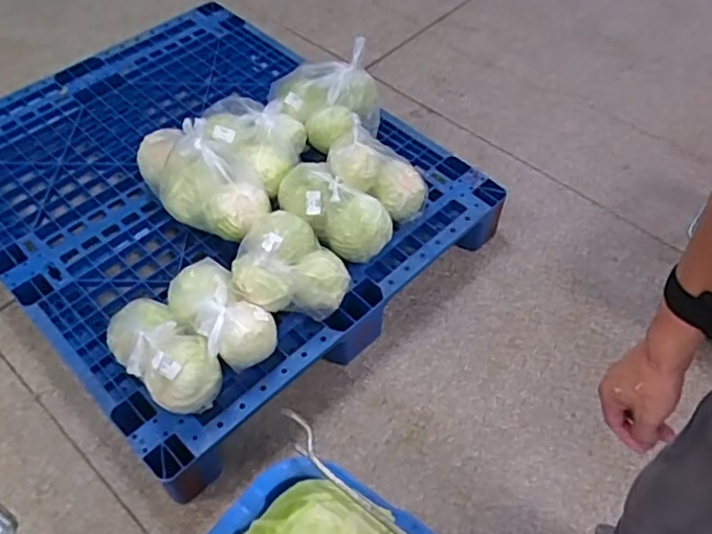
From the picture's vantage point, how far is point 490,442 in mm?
1228

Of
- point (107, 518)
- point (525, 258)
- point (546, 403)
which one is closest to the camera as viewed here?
point (107, 518)

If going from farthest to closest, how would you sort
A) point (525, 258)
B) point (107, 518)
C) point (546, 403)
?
point (525, 258), point (546, 403), point (107, 518)

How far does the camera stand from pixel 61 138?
5.339 ft

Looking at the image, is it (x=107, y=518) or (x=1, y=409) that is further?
(x=1, y=409)

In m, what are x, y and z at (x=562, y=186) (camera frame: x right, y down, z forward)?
(0.549, -0.213, 1.625)

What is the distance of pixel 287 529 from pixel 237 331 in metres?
0.518

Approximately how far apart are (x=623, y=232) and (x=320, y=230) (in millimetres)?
769

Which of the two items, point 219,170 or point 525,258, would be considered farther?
point 525,258

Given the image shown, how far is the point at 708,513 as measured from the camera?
65.2 cm

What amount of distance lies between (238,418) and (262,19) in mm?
1652

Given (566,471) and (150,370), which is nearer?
(150,370)

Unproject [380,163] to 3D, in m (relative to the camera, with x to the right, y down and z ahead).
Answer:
(0.053, -0.221, 1.313)

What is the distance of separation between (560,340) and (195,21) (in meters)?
1.465

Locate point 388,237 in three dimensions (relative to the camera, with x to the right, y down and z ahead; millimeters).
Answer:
(70, -63, 1291)

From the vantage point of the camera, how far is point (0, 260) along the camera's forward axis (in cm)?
134.0

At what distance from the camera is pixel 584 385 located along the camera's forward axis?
1292mm

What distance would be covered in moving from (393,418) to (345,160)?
545 mm

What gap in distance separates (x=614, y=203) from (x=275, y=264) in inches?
36.86

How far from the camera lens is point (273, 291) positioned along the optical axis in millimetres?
1144

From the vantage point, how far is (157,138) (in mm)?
1387

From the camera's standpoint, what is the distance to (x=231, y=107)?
143.1cm

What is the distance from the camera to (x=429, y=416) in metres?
1.269
